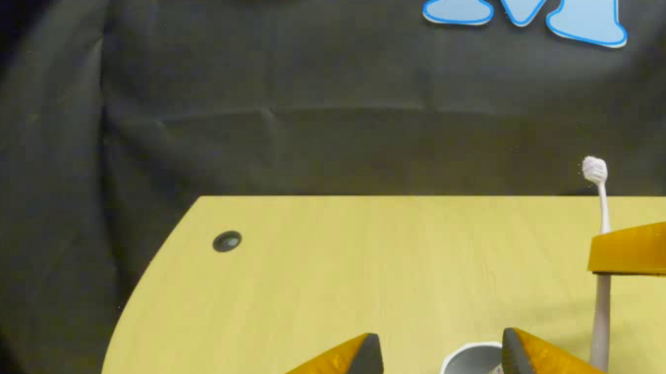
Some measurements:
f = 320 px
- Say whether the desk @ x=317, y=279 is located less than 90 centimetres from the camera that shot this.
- yes
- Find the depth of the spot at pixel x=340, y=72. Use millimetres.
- 531 millimetres
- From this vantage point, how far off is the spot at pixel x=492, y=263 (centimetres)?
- 40.5 centimetres
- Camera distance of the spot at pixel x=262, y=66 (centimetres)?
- 54.3 centimetres
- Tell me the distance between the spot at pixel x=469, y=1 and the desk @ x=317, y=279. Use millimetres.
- 571 millimetres
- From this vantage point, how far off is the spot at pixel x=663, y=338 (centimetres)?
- 18.5 centimetres
